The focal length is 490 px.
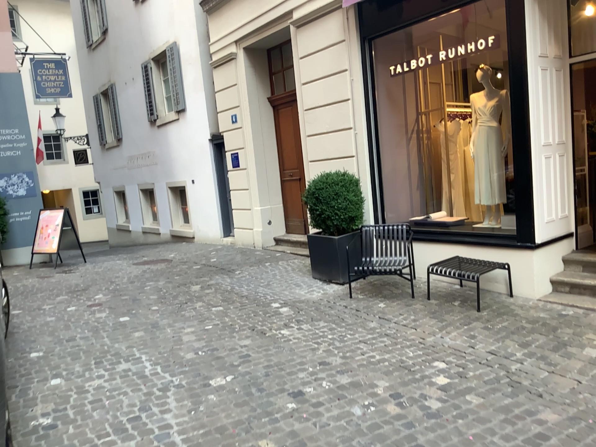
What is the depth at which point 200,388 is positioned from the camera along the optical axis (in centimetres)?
338

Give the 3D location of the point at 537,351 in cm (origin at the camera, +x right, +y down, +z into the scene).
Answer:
(191, 100, 385)

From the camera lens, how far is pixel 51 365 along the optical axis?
3.84 meters

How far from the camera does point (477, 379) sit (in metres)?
3.42

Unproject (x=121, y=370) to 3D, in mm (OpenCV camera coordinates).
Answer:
(-1292, 1101, 3715)

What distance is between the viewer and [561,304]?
185 inches

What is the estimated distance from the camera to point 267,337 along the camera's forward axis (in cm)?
438

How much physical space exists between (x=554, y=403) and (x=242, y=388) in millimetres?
1995

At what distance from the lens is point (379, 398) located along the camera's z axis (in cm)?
318

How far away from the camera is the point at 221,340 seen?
435 cm

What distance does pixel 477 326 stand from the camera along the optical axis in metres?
4.45

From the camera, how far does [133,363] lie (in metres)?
3.85

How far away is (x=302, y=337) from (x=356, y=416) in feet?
4.73

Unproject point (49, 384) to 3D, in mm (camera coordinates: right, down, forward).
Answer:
(-1721, 1131, 3484)
